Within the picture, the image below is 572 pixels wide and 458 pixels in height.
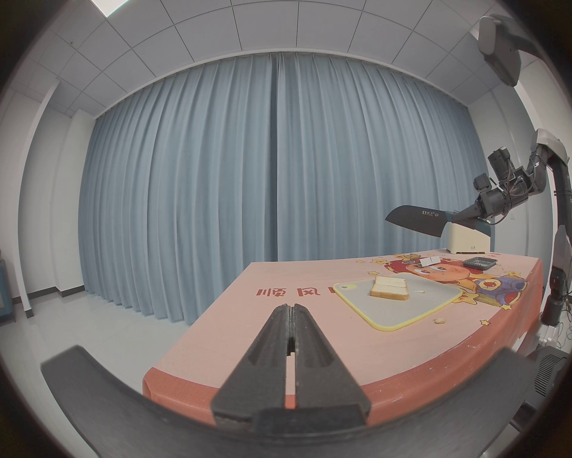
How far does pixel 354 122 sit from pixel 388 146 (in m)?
0.365

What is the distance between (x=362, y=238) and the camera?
113.8cm

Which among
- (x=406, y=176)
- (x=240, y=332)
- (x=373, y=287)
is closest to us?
(x=240, y=332)

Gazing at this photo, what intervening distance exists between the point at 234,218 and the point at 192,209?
14.53 inches

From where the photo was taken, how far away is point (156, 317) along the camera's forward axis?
1012mm

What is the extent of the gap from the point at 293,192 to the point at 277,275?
0.800m

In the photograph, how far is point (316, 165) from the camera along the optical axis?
1184 mm

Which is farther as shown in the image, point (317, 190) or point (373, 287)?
point (317, 190)

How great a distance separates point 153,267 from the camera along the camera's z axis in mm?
1111

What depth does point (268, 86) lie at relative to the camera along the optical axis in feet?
3.800

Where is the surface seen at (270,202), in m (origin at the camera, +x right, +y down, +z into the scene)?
(-0.112, -0.195, 1.135)

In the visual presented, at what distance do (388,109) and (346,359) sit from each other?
191.2 cm

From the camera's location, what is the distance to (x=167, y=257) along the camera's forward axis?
3.653ft

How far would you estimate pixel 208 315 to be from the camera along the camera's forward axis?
9.60 inches

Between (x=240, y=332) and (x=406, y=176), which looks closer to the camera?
(x=240, y=332)

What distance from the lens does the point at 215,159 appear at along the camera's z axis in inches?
44.81

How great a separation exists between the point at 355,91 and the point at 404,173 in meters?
0.944

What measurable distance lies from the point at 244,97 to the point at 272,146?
0.636 m

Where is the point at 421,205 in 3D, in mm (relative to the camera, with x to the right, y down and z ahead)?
(1230, -211, 1124)

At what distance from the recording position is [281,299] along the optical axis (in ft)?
1.046

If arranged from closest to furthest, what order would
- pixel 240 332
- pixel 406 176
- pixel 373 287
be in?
pixel 240 332 → pixel 373 287 → pixel 406 176

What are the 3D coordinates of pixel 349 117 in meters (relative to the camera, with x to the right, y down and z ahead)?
(0.571, -0.982, 1.140)
